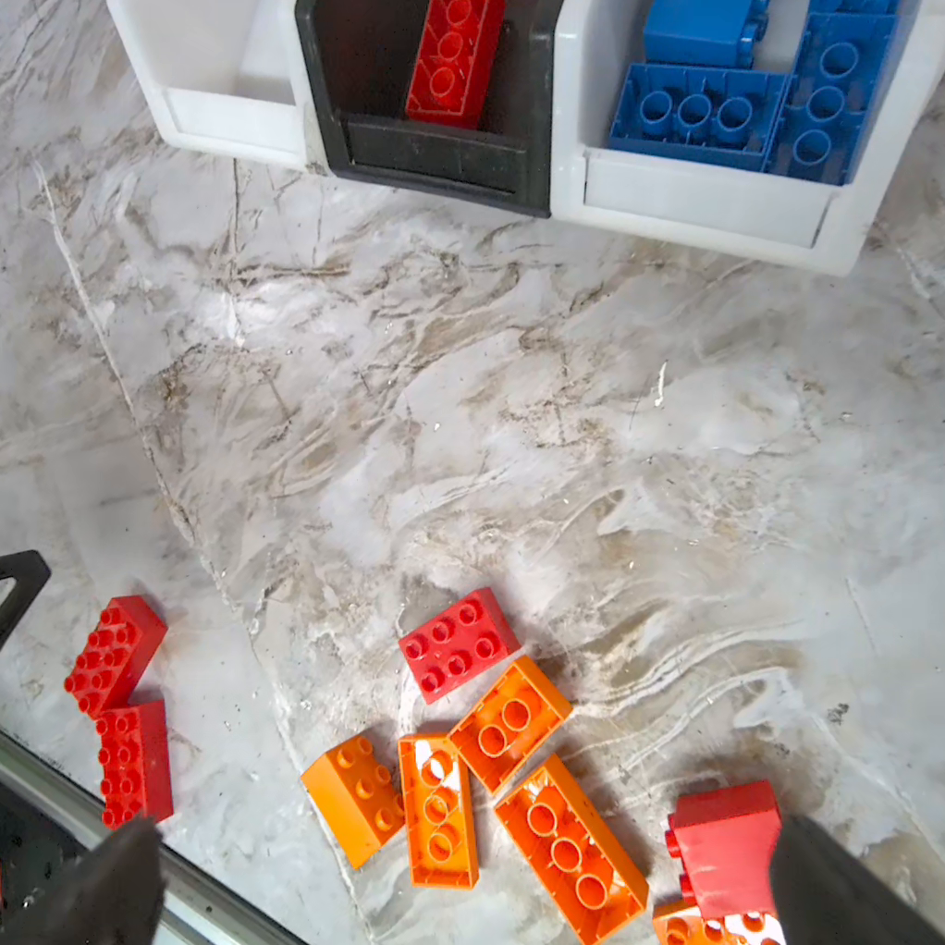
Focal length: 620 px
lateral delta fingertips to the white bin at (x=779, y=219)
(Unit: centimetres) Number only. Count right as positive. +11.8
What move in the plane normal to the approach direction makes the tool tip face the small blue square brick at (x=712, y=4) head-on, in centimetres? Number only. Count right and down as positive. [+10.0, -14.0]
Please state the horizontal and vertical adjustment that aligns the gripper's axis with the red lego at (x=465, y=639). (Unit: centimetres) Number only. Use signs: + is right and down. [+0.2, +9.7]
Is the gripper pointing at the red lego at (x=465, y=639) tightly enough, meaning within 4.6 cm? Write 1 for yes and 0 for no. 0
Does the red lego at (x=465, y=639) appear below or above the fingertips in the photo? above
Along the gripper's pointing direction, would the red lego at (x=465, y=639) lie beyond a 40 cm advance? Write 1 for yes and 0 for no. 0
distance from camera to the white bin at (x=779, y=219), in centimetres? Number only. 22.9
